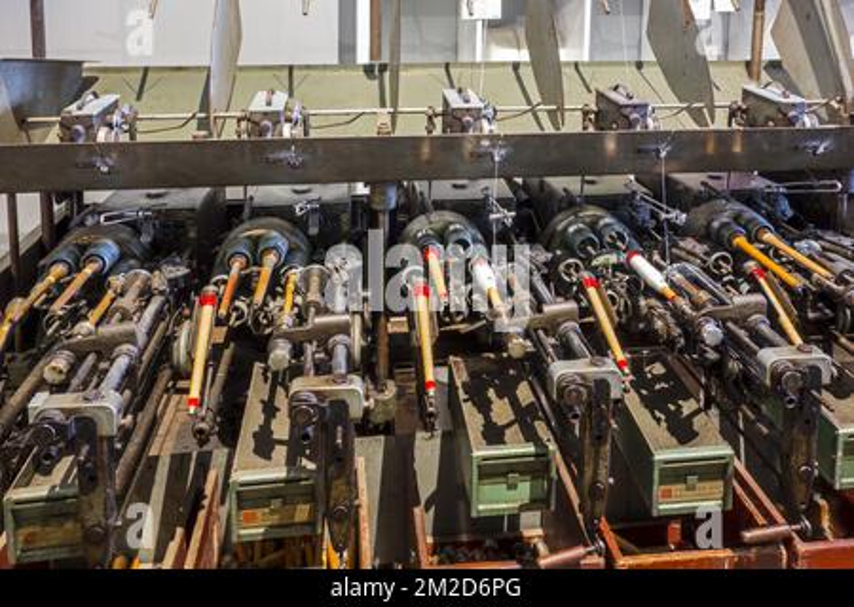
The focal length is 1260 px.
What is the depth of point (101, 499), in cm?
168.5
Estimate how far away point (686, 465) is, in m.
1.821
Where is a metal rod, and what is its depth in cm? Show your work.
Pixel: (399, 110)
Endpoints: (23, 122), (826, 99)
Apparent size = √((826 − 23)² + (122 − 99)²) = 803 px
True size ≈ 150.0 cm
Depth = focal length × true size / apparent size = 1260 × 150.0 / 803 = 235.4 cm
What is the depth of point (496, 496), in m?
1.824
